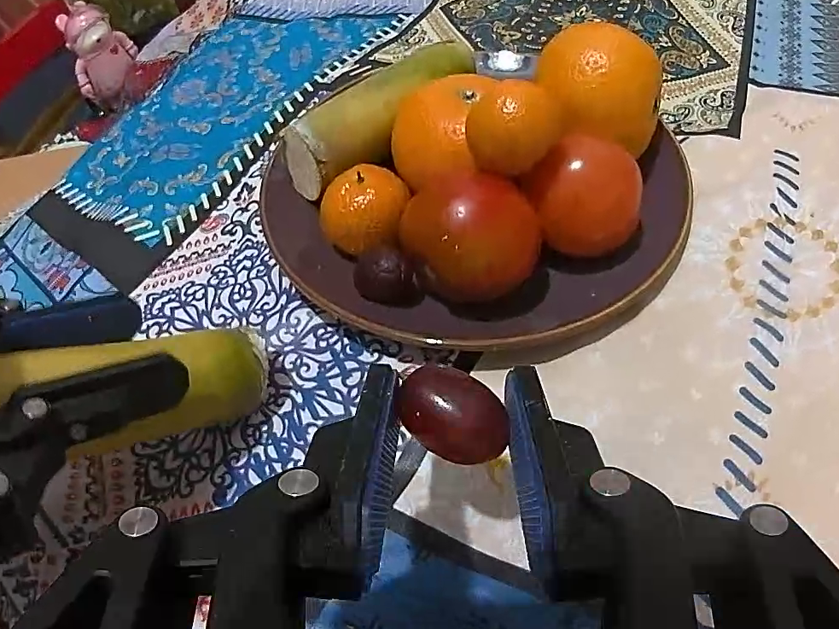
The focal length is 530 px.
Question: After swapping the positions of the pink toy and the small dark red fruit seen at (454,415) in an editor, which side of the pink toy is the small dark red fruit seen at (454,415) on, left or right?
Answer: Left.

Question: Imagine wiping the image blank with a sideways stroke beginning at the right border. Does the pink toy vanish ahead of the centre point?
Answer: No.

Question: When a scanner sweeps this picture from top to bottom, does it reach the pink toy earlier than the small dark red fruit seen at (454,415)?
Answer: Yes.

